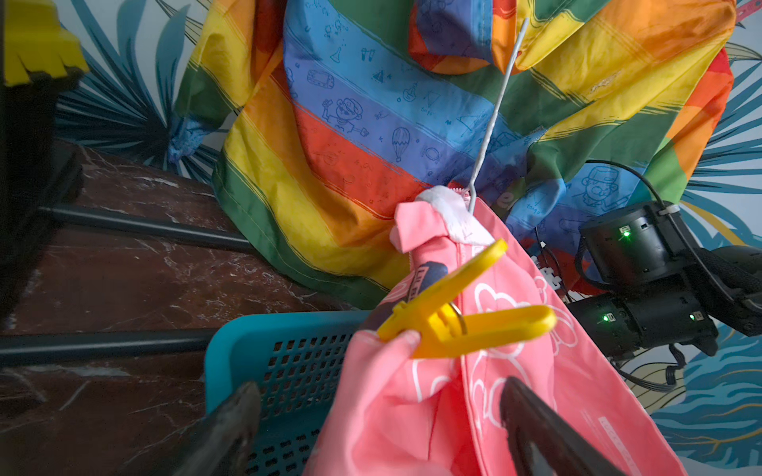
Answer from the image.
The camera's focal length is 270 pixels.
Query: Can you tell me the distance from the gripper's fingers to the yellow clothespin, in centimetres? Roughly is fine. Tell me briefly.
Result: Looks like 4 cm.
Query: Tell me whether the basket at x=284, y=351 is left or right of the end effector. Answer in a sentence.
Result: I'm going with left.
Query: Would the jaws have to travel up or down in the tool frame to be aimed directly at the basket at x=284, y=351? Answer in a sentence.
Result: You'd move down.
